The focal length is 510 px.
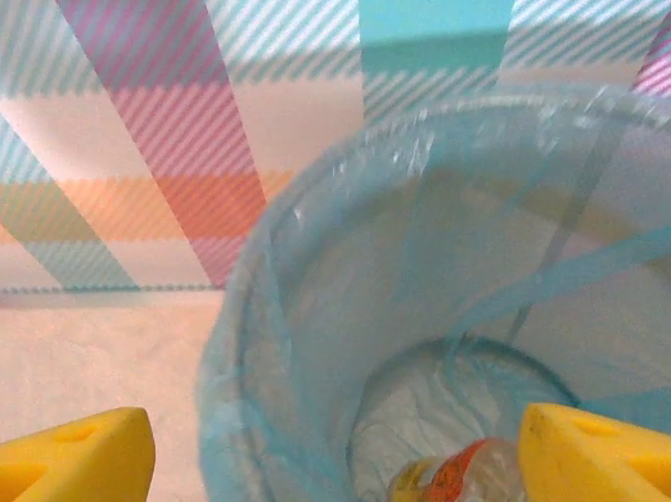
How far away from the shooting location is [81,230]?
0.477 metres

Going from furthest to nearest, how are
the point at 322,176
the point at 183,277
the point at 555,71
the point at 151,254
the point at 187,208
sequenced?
the point at 183,277 → the point at 151,254 → the point at 187,208 → the point at 555,71 → the point at 322,176

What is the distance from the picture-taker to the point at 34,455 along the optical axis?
7.1 centimetres

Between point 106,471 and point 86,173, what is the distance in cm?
38.7

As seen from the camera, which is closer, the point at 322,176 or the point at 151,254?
the point at 322,176

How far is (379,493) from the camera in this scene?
0.413m

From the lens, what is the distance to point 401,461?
42.5 cm

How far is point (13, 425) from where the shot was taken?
47.6 centimetres

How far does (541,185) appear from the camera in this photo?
0.938 feet

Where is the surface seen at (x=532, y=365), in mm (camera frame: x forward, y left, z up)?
(438, -170, -98)

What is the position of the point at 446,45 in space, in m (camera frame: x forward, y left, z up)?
(0.306, -0.068, 0.126)

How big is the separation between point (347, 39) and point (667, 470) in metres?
0.284

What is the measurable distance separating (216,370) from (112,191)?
0.295 meters

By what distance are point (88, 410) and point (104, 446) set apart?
467 mm

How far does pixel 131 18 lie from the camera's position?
0.962 feet

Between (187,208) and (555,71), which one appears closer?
(555,71)

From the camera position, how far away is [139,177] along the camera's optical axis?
0.413m

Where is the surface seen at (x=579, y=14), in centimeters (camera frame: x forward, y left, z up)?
(28.8, -14.0, 13.6)

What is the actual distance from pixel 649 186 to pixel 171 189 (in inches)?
13.47

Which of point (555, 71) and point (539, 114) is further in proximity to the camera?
point (555, 71)

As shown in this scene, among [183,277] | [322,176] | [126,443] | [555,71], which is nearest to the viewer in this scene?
[126,443]

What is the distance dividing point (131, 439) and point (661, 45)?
0.355 metres

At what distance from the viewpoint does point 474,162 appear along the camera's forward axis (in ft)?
0.905
